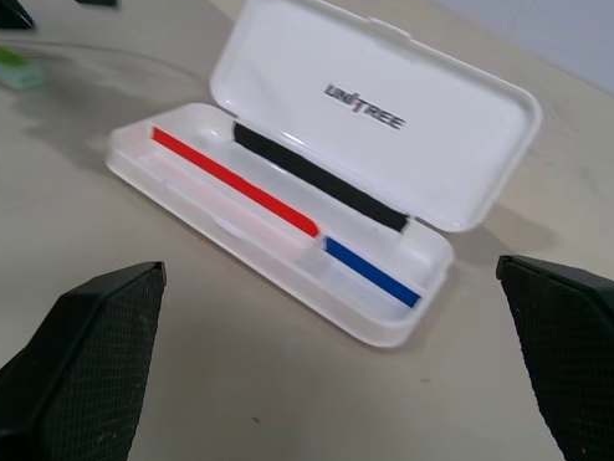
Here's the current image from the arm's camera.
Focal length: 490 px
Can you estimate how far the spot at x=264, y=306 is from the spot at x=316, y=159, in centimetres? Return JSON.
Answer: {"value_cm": 10.5}
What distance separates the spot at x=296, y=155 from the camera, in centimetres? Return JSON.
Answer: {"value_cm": 30.3}
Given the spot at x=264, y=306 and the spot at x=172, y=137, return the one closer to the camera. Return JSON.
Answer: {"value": "spot at x=264, y=306"}
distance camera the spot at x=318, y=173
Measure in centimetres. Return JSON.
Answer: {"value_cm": 29.9}
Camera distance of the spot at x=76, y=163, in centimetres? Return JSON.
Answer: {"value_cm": 28.7}
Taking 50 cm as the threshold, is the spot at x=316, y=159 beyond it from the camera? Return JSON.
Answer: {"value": false}
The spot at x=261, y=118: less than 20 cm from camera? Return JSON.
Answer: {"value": false}
